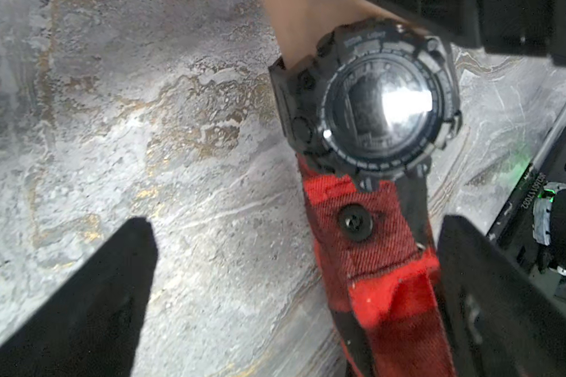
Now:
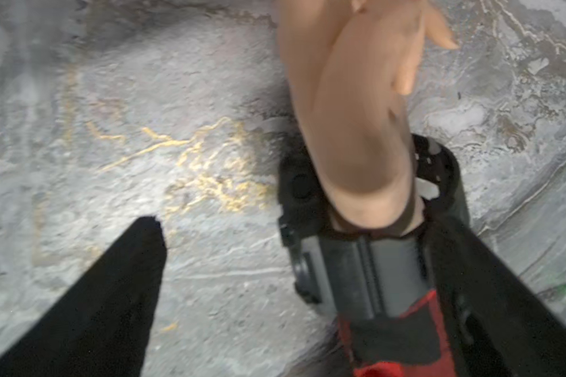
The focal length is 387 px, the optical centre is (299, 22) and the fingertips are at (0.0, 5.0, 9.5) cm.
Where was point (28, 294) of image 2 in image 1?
[34, 278]
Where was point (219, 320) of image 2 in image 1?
[218, 264]
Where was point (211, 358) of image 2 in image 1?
[219, 304]
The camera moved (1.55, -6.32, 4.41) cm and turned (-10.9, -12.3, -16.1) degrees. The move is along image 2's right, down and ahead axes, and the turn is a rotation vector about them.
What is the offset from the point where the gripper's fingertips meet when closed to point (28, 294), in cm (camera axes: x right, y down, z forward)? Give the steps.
In image 1: (34, 278)
Lens distortion: small
Without the rotation = (34, 278) rotated by (10.9, 12.3, 16.1) degrees = (118, 106)
Disparity in y = 106 - 294 = -188 px
Pixels from centre = 106 - 22 = 84 px
Depth = (focal length * move down - pixels from centre * move ahead) / disparity = (387 * (-6.32) - 84 * 4.41) / (-188) = (-2445.84 - 370.44) / (-188) = -2816.28 / (-188) = 15.0 cm
Right of the camera: about -10.5 cm
Down from the camera: about 10.0 cm
Offset = (right, down, depth) - fingertips = (-10.5, 10.0, 15.0) - (0.0, 5.0, 9.5) = (-10.5, 5.0, 5.5) cm
Between the fingers? no
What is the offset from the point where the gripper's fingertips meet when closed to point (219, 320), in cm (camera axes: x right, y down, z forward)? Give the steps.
In image 1: (218, 264)
Lens distortion: small
Without the rotation = (218, 264) rotated by (10.9, 12.3, 16.1) degrees = (258, 149)
Disparity in y = 149 - 320 = -171 px
Pixels from centre = 149 - 22 = 127 px
Depth = (focal length * move down - pixels from centre * move ahead) / disparity = (387 * (-6.32) - 127 * 4.41) / (-171) = (-2445.84 - 560.07) / (-171) = -3005.91 / (-171) = 17.6 cm
Right of the camera: about -3.6 cm
Down from the camera: about 12.8 cm
Offset = (right, down, depth) - fingertips = (-3.6, 12.8, 17.6) - (0.0, 5.0, 9.5) = (-3.6, 7.8, 8.1) cm
Between the fingers? no
